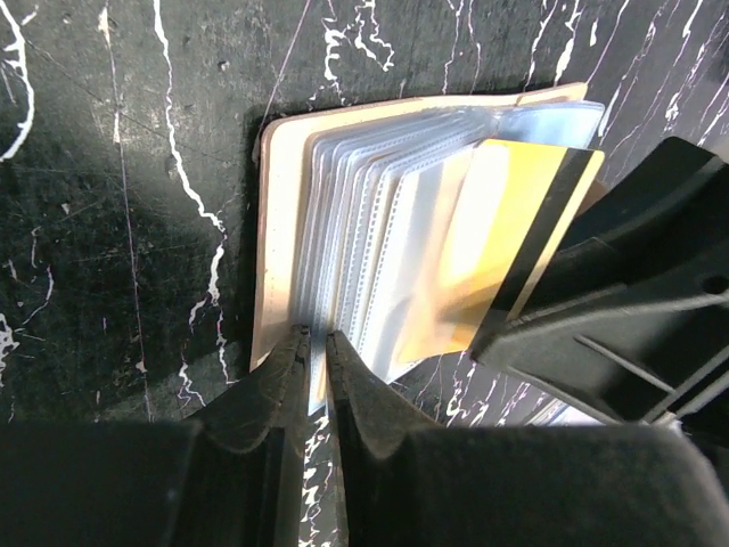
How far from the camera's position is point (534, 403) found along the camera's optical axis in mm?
535

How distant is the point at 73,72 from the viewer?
0.080m

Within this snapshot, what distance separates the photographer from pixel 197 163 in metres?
0.106

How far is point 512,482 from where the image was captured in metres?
0.032

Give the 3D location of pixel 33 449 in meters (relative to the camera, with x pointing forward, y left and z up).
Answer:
(0.031, 0.022, -0.012)

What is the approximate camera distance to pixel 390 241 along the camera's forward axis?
0.430ft

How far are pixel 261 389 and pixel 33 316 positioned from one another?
51mm

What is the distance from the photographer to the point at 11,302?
0.301 ft

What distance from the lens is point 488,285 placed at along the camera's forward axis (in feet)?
0.582

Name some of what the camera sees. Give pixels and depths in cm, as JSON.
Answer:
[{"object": "card holder", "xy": [279, 227], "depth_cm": 12.7}, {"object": "gold card", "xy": [510, 218], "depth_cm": 16.2}]

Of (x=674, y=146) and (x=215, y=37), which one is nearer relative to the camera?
(x=215, y=37)

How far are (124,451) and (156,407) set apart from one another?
116 millimetres

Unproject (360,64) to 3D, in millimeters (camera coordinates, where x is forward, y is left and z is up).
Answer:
(125, 1, 53)

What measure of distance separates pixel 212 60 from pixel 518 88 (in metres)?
0.126

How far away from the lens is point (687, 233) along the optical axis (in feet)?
0.641

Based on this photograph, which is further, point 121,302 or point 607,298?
point 607,298

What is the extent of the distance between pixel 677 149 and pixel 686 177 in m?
0.016

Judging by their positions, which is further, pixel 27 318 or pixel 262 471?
pixel 27 318
